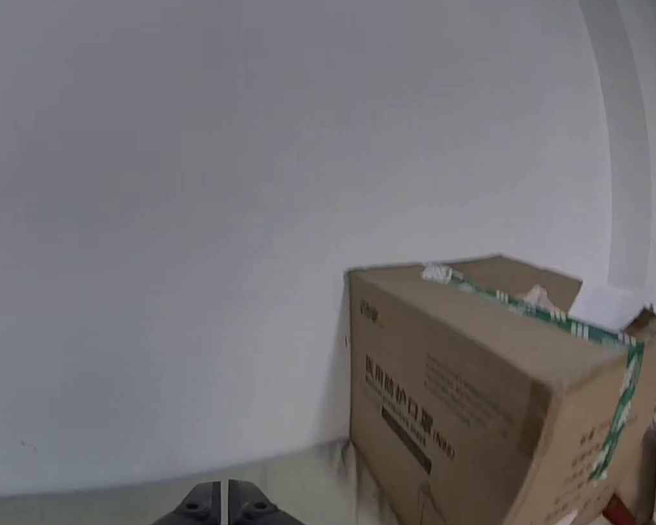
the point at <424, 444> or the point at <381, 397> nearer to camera the point at <424, 444>
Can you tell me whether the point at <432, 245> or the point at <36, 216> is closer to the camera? the point at <36, 216>
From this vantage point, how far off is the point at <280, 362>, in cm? 89.7cm
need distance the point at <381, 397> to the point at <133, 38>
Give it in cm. 98.0cm
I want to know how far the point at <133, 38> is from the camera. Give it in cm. 63.9cm
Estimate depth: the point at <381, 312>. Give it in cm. 79.3cm
